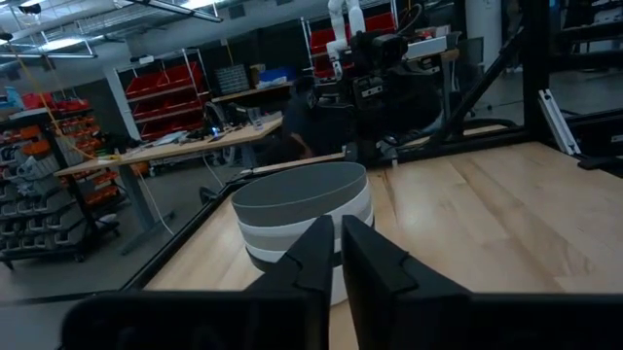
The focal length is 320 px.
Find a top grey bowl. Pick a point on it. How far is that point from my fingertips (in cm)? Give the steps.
Where the fingertips would meet: pixel (343, 233), depth ≈ 11.0 cm
Top grey bowl: pixel (323, 180), depth ≈ 41.4 cm
Ahead = object depth − fingertip depth = 41.4 − 11.0 = 30.4 cm
Right of the fingertips ≈ 0.3 cm
Down from the fingertips ≈ -1.6 cm
Distance = √(ahead² + right² + down²) = √(30.4² + 0.3² + (-1.6)²) = 30.4 cm
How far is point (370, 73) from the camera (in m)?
0.567
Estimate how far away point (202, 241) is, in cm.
57.4
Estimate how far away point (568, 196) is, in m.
0.452
